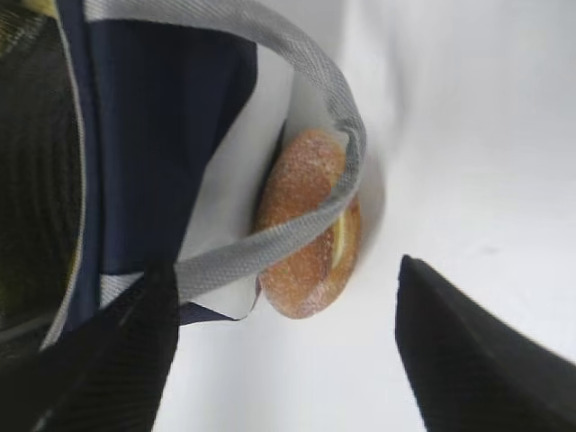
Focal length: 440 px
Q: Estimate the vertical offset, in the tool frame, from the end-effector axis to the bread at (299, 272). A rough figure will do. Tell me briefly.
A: It's 0.06 metres down in the gripper's frame.
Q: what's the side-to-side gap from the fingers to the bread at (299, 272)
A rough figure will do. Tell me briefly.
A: Around 0.01 metres to the right.
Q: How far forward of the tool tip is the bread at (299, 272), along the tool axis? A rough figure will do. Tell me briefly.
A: 0.10 metres forward.
